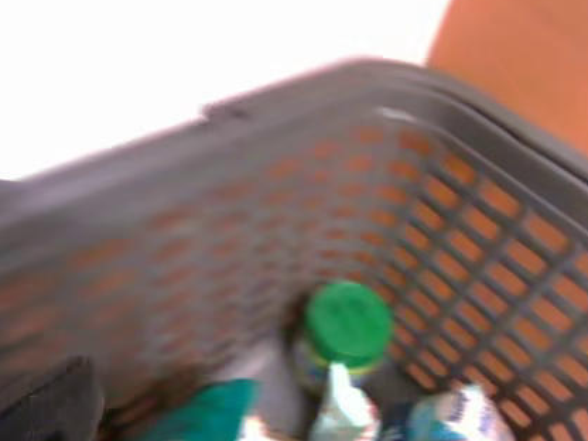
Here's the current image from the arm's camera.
Between the point at (45, 396) and the point at (105, 240), which is nearer the lens? Tell me briefly.
The point at (45, 396) is nearer.

Who is nearer to the camera, the point at (431, 290) or the point at (248, 68)? Tell me briefly.
The closer one is the point at (431, 290).

What is the direct line distance between the point at (105, 240) and the point at (431, 290)? Tell me briefly.
Around 26 centimeters, point to point.

Work out how far the point at (106, 45) is from the camera's viewpoint. Tell me briefly.
Estimated at 41 centimeters.

Of the point at (297, 440) and the point at (48, 307), which sits deeper in the scene? Tell me briefly.
I think the point at (297, 440).

